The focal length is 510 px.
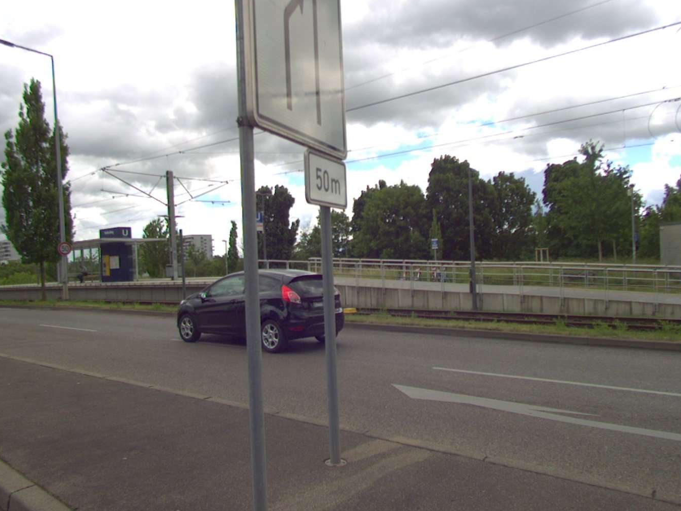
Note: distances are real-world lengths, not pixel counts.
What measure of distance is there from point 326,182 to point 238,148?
84cm

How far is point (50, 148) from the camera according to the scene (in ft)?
80.7

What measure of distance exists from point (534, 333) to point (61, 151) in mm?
24134

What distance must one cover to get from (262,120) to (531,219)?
42906 mm

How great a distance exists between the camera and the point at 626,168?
29.5 m

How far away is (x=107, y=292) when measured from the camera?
30.6 m

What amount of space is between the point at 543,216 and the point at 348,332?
101ft

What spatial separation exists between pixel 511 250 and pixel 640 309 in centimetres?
3207

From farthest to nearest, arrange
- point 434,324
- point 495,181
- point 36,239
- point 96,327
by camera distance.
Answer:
point 495,181
point 36,239
point 96,327
point 434,324

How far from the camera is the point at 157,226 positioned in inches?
2018

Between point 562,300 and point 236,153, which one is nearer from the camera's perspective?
point 236,153

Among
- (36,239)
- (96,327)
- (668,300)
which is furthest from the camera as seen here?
(36,239)

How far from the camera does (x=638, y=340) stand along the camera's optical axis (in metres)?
8.90

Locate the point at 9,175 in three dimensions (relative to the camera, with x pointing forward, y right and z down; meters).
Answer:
(24.15, -16.24, -3.81)

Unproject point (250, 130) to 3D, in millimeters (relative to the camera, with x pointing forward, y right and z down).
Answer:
(2550, -454, -614)

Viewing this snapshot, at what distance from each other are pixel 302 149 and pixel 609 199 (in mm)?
30963

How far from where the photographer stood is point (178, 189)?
30.4m

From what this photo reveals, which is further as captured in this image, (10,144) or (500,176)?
(500,176)

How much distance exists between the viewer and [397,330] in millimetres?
11429

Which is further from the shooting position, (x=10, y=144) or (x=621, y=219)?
(x=621, y=219)

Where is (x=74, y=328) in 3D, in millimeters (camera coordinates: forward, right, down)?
(13398, -7219, 1928)

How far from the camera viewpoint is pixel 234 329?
9444 millimetres

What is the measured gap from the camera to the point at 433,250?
38.4 metres
